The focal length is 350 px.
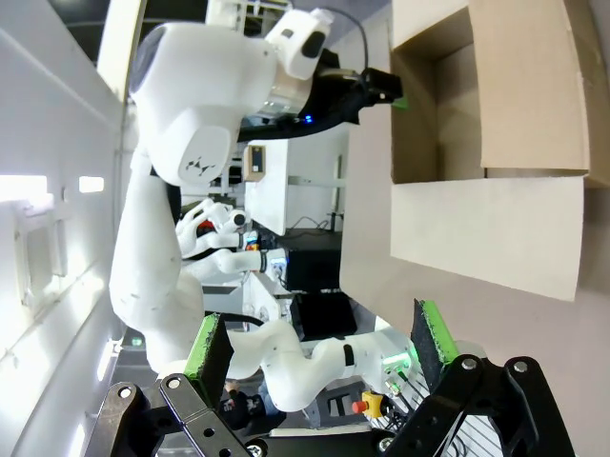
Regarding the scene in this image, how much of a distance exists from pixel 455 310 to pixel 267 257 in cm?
151.3

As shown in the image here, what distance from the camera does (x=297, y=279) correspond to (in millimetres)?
1944

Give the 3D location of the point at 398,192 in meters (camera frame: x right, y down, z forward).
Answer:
(0.151, -0.070, 0.551)

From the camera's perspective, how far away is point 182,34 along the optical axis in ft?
0.862

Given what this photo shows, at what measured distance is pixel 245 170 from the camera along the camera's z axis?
2201 mm

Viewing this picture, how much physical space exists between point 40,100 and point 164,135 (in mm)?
2892

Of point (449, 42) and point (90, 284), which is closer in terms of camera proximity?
point (449, 42)

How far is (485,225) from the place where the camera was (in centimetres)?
37.9

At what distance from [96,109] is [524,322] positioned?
4858mm

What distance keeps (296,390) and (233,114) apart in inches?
24.13

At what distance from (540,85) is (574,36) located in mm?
72

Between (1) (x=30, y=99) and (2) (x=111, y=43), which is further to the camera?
(2) (x=111, y=43)

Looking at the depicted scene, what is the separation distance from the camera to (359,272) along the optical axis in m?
0.894

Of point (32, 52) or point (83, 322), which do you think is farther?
point (83, 322)

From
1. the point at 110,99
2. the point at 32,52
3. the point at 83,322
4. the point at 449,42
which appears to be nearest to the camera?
the point at 449,42

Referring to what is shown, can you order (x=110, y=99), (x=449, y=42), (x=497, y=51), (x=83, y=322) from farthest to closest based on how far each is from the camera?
(x=110, y=99) > (x=83, y=322) > (x=449, y=42) > (x=497, y=51)

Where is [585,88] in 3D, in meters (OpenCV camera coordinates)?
(0.272, -0.144, 0.236)

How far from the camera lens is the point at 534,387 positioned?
82 millimetres

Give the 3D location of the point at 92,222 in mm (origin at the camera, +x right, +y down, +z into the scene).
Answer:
(-2704, -172, 3849)

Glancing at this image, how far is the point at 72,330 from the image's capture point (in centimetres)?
287.2

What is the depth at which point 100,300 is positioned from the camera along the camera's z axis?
405.4 cm

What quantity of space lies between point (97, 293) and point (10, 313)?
2.328 meters

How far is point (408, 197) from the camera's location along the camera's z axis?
52.8cm
